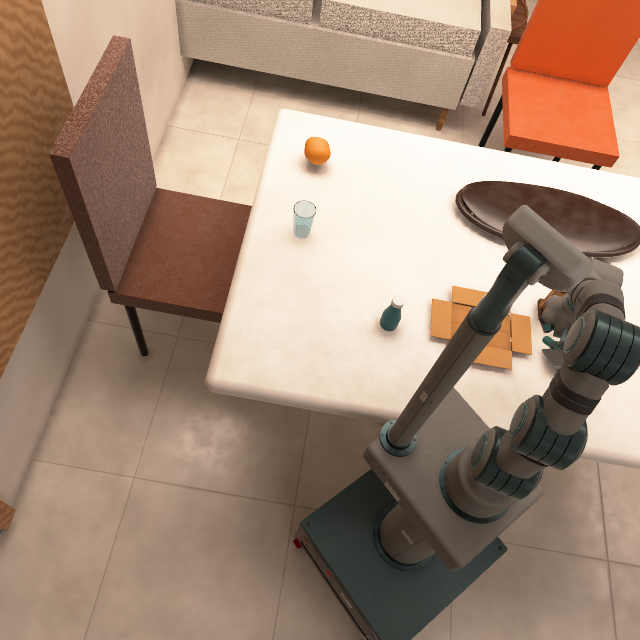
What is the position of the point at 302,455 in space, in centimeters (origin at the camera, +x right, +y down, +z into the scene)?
(-6.8, 52.5, 224.1)

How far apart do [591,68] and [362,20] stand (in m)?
1.100

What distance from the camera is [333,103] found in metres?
3.267

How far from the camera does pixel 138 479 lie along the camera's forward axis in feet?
6.969

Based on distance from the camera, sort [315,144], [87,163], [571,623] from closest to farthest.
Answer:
[87,163], [315,144], [571,623]

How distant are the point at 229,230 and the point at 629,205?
1423 millimetres

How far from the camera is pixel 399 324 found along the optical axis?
1.682 m

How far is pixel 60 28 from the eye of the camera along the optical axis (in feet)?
5.761

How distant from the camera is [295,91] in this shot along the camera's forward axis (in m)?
3.280

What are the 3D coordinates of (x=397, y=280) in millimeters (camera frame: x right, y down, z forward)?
(236, -120, 1759)

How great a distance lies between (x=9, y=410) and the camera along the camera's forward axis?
1883 mm

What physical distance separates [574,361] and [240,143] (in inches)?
97.06

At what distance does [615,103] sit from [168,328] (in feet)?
9.966

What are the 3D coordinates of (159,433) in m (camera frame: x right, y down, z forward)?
(-0.615, 0.435, 2.218)

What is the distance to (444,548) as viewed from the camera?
1261mm

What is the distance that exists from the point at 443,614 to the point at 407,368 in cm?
99.8

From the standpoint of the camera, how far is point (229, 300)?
1663 mm

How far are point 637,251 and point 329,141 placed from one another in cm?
110.5

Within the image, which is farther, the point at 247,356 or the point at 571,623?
the point at 571,623

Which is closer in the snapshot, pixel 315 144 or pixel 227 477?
pixel 315 144

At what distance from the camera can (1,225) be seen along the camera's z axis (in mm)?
1540

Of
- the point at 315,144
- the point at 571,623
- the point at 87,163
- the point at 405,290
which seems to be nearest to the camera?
the point at 87,163

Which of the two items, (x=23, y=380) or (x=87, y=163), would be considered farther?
(x=23, y=380)
